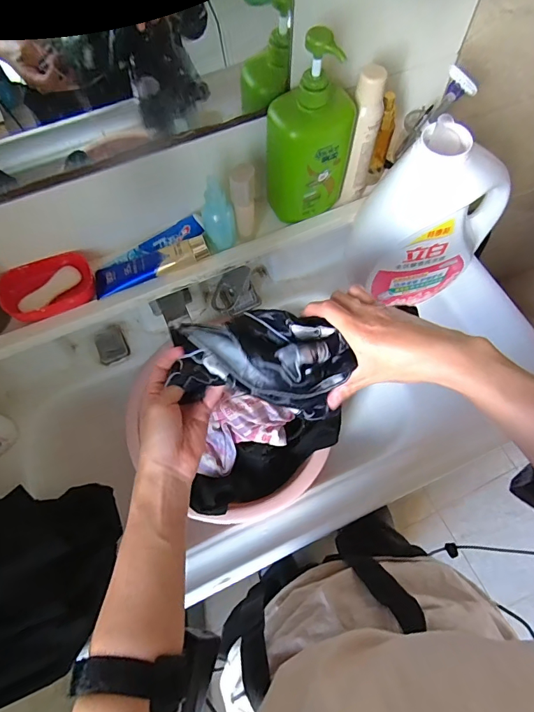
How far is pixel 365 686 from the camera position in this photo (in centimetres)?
23.7

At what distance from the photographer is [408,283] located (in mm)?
632

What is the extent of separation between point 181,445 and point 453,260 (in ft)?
1.548

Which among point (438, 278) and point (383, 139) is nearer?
point (383, 139)

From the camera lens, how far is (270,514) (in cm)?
60.3

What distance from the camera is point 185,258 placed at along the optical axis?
555 mm

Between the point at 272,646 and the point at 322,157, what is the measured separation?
0.544 metres

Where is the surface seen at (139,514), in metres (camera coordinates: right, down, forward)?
(-0.111, 0.138, 0.364)

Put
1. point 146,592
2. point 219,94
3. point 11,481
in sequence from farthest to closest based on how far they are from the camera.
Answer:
1. point 219,94
2. point 11,481
3. point 146,592

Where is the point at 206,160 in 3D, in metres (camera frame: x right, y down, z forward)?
(-0.078, -0.255, 0.544)

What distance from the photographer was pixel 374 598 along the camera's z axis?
42.4cm

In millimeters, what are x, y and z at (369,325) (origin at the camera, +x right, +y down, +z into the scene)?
(92, -28, 375)

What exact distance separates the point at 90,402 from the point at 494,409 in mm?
597

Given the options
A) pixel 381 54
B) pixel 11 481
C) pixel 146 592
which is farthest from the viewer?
pixel 11 481

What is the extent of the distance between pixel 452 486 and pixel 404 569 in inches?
35.54

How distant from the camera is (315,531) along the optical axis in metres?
0.603

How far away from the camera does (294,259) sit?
711 mm

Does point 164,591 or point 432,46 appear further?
point 432,46

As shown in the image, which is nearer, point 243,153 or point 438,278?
point 243,153

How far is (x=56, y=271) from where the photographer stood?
57.8cm

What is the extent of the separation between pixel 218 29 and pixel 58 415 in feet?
3.243

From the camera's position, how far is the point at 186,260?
1.829ft

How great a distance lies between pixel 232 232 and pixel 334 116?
189 millimetres
